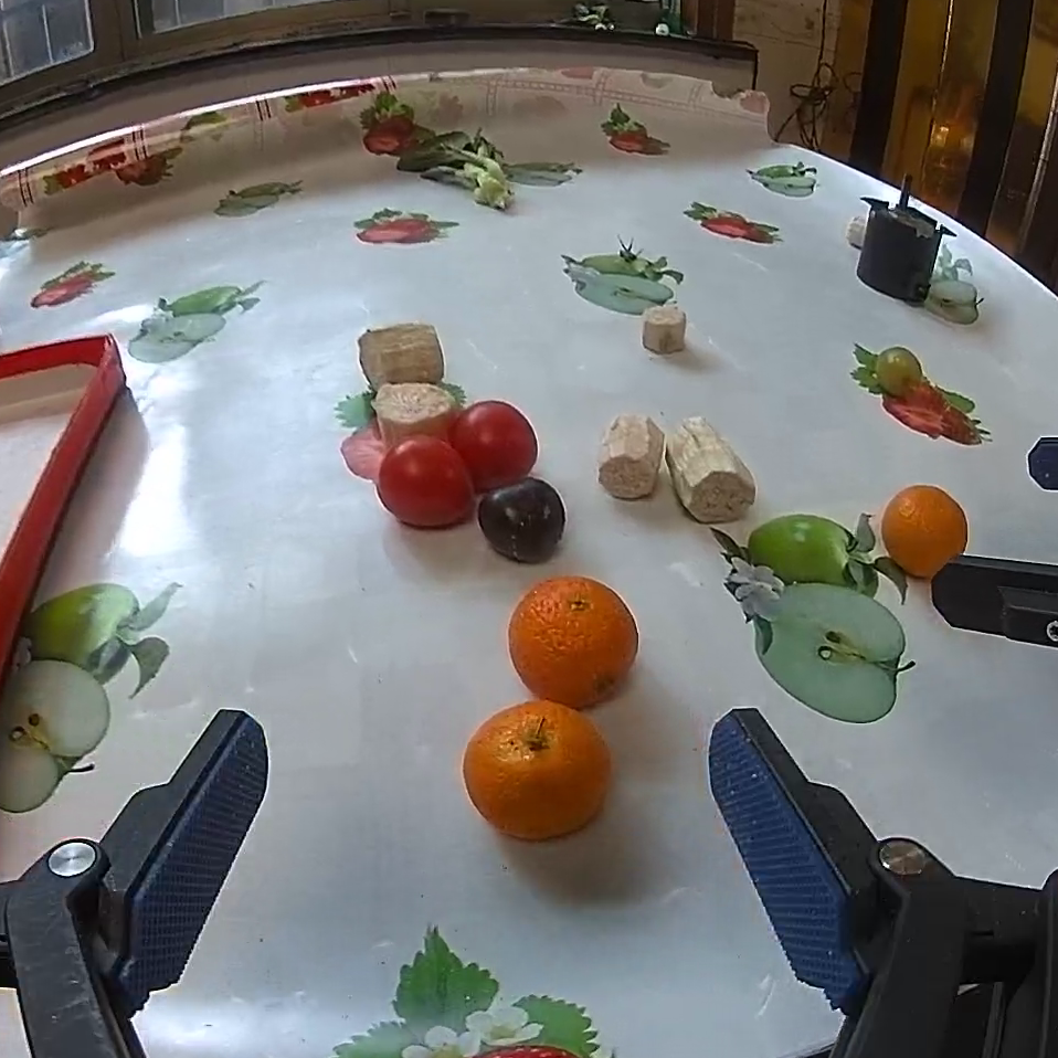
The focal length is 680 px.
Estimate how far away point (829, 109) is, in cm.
123.3
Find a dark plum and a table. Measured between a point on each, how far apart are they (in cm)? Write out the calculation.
Dark plum: pixel (524, 519), depth ≈ 22.2 cm
Table: pixel (300, 674), depth ≈ 20.2 cm
Offset in the image plane ≈ 8.4 cm
Depth offset = 22.2 - 20.2 = 2.0 cm
Total distance = √(offset in the image plane² + depth offset²) = √(8.4² + 2.0²) = 8.6 cm
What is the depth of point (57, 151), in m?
0.49
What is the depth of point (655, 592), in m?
0.22
